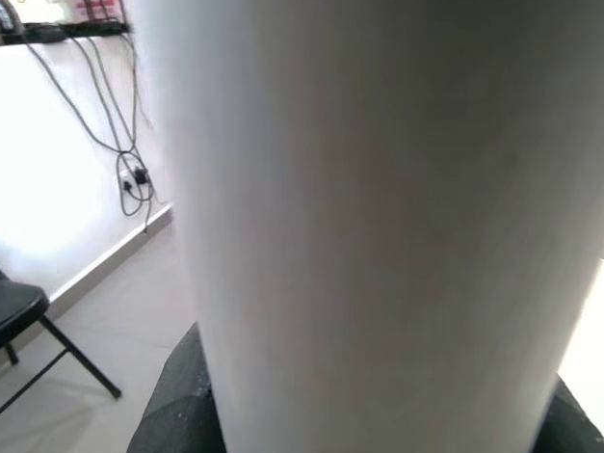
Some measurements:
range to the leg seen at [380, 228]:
5 centimeters
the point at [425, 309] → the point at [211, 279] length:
3 centimeters
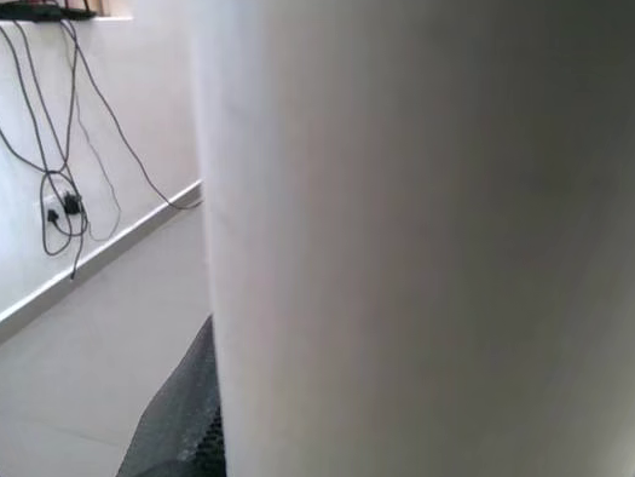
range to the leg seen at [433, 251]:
5 centimeters
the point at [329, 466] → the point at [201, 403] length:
2 centimeters
